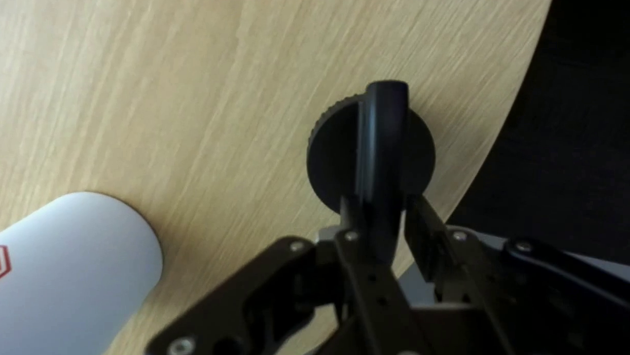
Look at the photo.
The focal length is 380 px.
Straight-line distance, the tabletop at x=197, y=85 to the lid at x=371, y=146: 12cm.
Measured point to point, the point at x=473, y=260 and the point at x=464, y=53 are 13cm apart.
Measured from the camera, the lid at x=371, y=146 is 16cm away.
